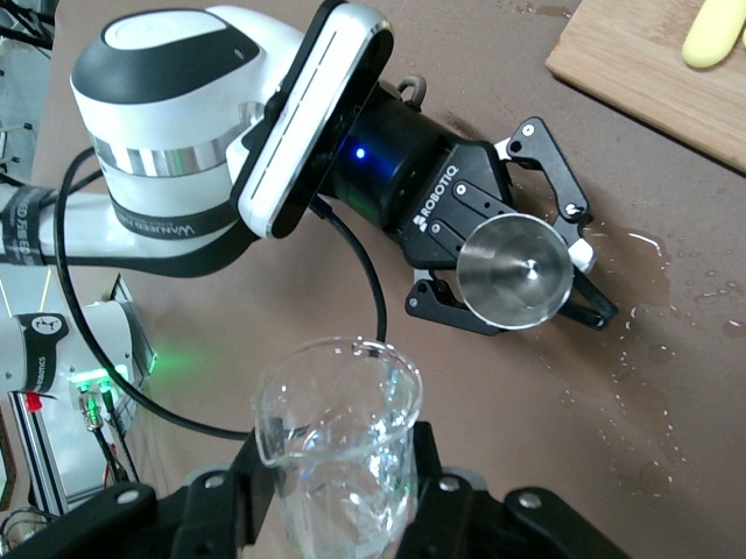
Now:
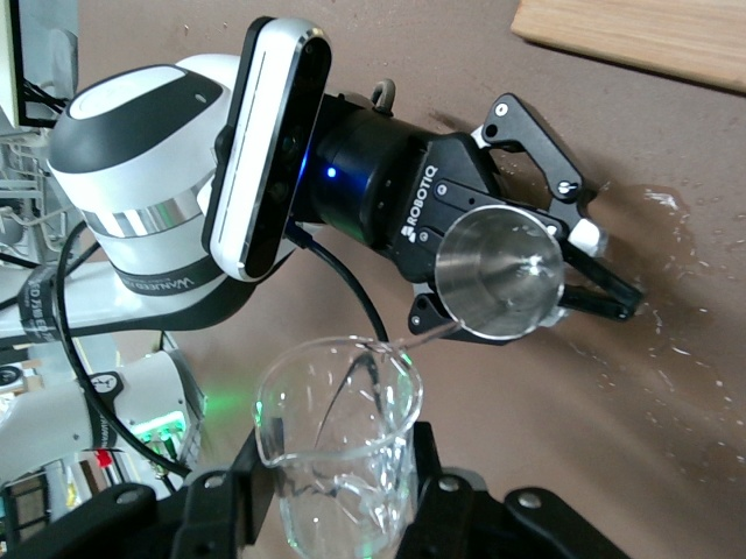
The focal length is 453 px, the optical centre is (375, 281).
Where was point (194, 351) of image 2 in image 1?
[151, 305]
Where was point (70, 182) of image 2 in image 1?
[92, 108]
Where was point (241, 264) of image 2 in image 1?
[270, 224]
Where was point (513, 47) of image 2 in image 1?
[541, 79]
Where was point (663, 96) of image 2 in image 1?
[668, 155]
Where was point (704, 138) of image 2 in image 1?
[695, 199]
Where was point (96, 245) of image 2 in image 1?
[95, 175]
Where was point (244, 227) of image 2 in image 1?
[280, 190]
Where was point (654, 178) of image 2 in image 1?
[645, 226]
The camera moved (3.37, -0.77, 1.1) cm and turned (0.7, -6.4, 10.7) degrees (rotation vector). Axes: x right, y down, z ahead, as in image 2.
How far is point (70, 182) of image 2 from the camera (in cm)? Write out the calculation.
Match in image 1: (92, 108)
Lens distortion: small
Corrected for the turn = (92, 108) rotated by (-0.7, 6.4, -10.7) degrees = (134, 172)
Shift in x = 134 − 70 = 64 px
Pixels from centre = 134 − 375 = -241 px
Depth = (focal length × move right − pixels from centre × move ahead) / shift = (453 × 3.37 − (-241) × 1.1) / 64 = (1526.61 − (-265.1)) / 64 = 1791.71 / 64 = 28.0 cm
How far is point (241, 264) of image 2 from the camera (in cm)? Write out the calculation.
Match in image 1: (270, 224)
Lens distortion: small
Corrected for the turn = (270, 224) rotated by (-0.7, 6.4, -10.7) degrees = (314, 246)
Shift in x = 314 − 241 = 73 px
Pixels from centre = 314 − 375 = -61 px
Depth = (focal length × move right − pixels from centre × move ahead) / shift = (453 × 3.37 − (-61) × 1.1) / 73 = (1526.61 − (-67.1)) / 73 = 1593.71 / 73 = 21.8 cm
